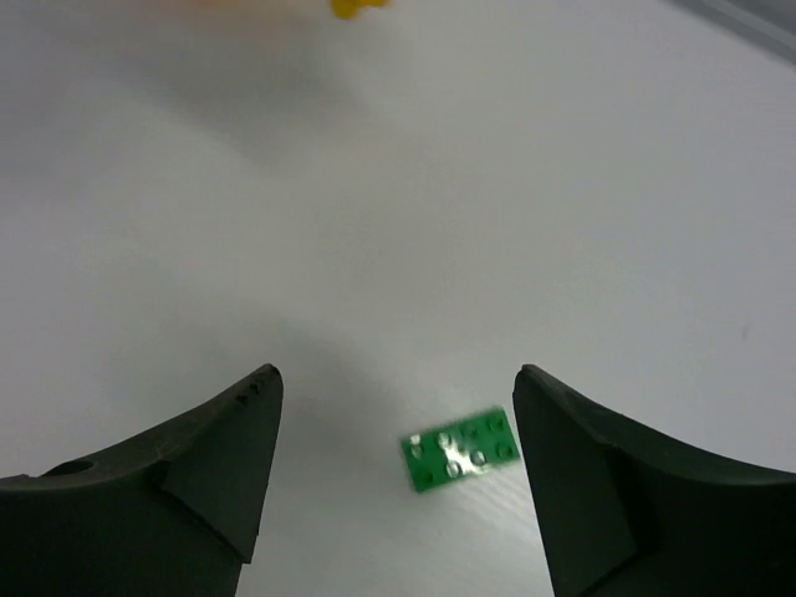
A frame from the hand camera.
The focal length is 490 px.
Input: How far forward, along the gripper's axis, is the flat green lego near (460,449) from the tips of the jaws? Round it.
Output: 4 cm or so.
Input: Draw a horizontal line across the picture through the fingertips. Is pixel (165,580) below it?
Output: Yes.
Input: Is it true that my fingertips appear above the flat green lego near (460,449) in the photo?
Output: Yes.
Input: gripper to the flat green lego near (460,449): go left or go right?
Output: My answer: right.
